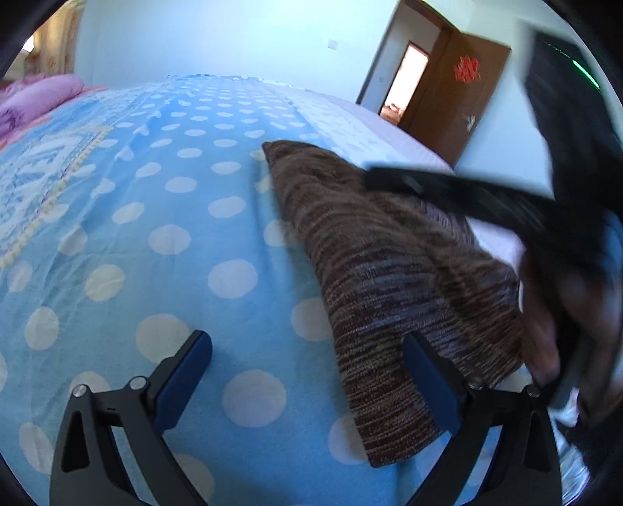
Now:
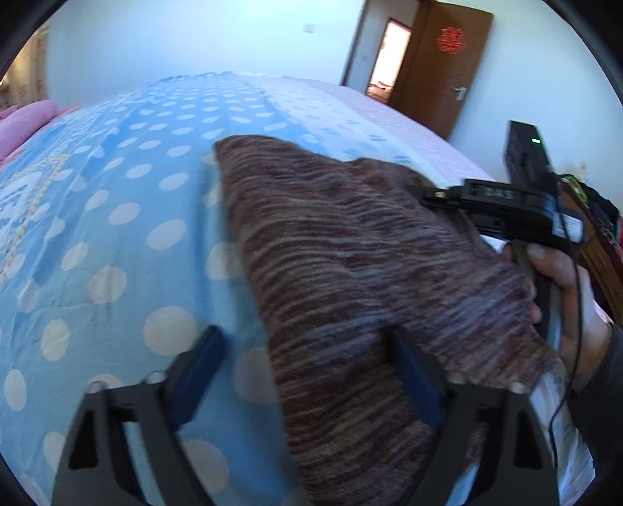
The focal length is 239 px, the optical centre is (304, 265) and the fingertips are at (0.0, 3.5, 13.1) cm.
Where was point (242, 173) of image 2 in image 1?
[294, 172]
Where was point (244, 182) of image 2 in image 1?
[297, 178]
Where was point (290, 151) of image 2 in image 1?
[329, 160]
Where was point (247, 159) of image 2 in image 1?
[298, 161]
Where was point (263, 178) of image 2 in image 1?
[311, 177]
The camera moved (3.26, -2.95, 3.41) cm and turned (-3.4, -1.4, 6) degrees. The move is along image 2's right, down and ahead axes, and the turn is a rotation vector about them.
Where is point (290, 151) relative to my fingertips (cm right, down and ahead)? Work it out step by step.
Same point in image 1: (329, 160)
Lens distortion: too large to triangulate
Depth ≈ 17.1 cm
Right of the camera ≈ -1.1 cm
Down from the camera ≈ -8.9 cm
From the fingertips = (right, down, depth) - fingertips = (-1.1, -8.9, 17.1) - (0.0, 3.5, 13.1) = (-1.1, -12.4, 4.0) cm
Would closing now pinch that exact spot? no
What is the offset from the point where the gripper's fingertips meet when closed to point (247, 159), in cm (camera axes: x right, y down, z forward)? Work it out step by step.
Same point in image 1: (298, 161)
Lens distortion: too large to triangulate
Depth ≈ 15.3 cm
Right of the camera ≈ -4.0 cm
Down from the camera ≈ -7.5 cm
From the fingertips = (right, down, depth) - fingertips = (-4.0, -7.5, 15.3) - (0.0, 3.5, 13.1) = (-4.0, -11.0, 2.2) cm
Would closing now pinch that exact spot? no
